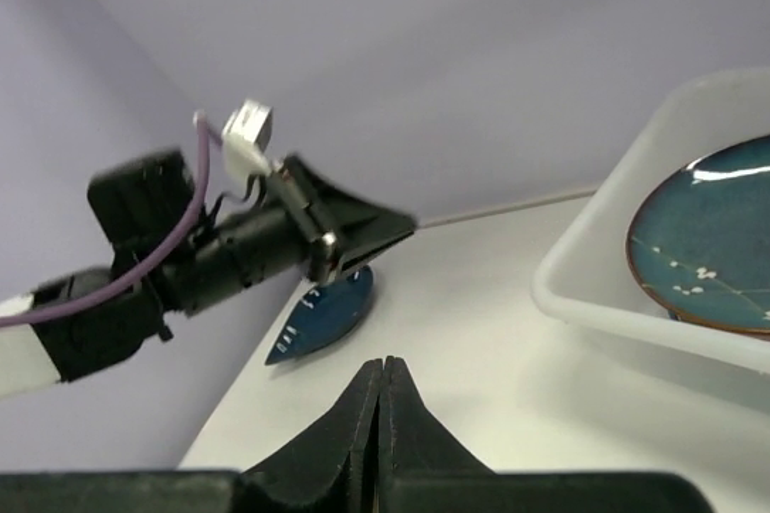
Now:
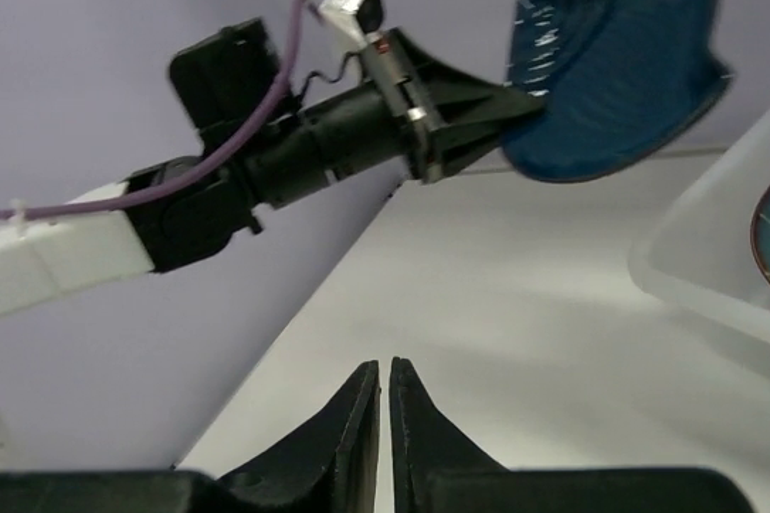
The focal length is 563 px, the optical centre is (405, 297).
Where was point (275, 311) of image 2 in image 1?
[202, 393]
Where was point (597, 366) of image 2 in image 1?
[520, 394]
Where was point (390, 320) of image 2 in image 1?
[320, 384]
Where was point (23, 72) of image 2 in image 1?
out of view
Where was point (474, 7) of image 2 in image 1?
[364, 87]
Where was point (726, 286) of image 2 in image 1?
[618, 305]
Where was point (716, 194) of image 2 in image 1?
[595, 226]
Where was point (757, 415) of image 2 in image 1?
[663, 413]
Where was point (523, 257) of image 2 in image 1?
[439, 306]
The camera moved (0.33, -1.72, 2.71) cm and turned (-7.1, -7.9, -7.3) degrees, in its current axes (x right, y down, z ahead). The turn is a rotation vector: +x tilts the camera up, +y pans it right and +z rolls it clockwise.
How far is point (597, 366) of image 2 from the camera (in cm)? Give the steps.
In image 1: (520, 394)
Lens distortion: small
Without the rotation = (520, 394) rotated by (7.1, 7.9, 7.3) degrees = (592, 345)
Parallax in y = 345 - 366 = -21 px
Pixels from centre = 345 - 297 = 48 px
Depth = (focal length × move down - pixels from centre × move ahead) / parallax = (563 × (-1.72) - 48 × 2.71) / (-21) = (-968.36 - 130.08) / (-21) = -1098.44 / (-21) = 52.3 cm
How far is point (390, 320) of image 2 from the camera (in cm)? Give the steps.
In image 1: (320, 384)
Lens distortion: small
Without the rotation = (320, 384) rotated by (7.1, 7.9, 7.3) degrees = (393, 307)
Parallax in y = 307 - 320 = -13 px
Pixels from centre = 307 - 297 = 10 px
Depth = (focal length × move down - pixels from centre × move ahead) / parallax = (563 × (-1.72) - 10 × 2.71) / (-13) = (-968.36 - 27.1) / (-13) = -995.46 / (-13) = 76.6 cm
